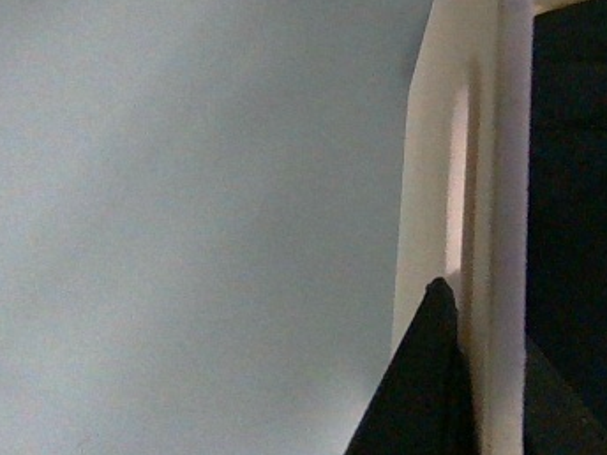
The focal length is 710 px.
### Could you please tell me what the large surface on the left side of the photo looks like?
It is a plain, smooth-looking surface in a pale blue-grey colour.

### Find the depth of the point at (494, 143).
0.068 meters.

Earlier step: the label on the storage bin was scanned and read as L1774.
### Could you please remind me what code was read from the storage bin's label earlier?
The code read from the label was L1774.

### Camera distance of the surface at (569, 410)?
0.069 meters.

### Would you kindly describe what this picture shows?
It is a blurry close-up of a plain pale blue-grey surface beside a cream-coloured upright edge or rim, with a dark pointed shape at the bottom and a very dark area on the right.

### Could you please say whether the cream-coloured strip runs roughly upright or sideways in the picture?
It runs roughly upright, from the top of the picture to the bottom.

